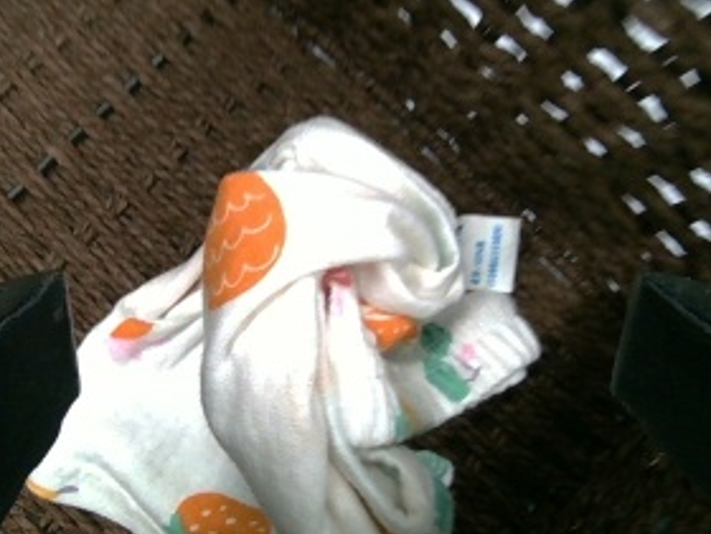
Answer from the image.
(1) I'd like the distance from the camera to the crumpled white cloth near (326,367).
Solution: 98 mm.
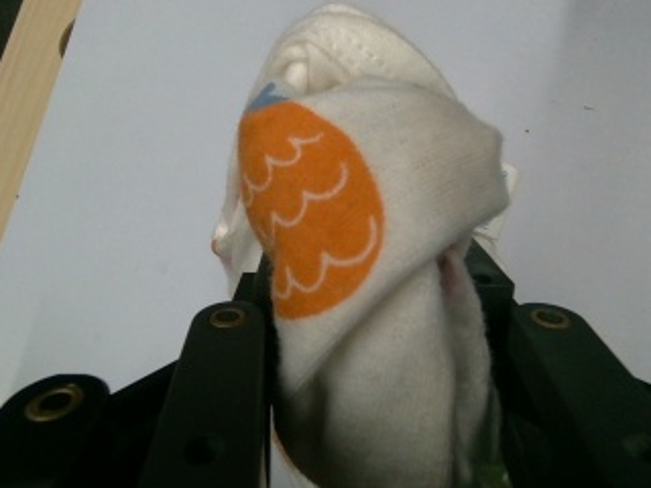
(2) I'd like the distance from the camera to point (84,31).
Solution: 349 mm.
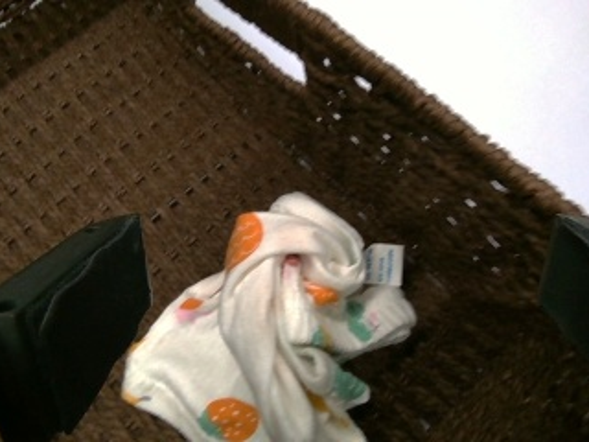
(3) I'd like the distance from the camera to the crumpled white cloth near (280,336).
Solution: 141 mm.
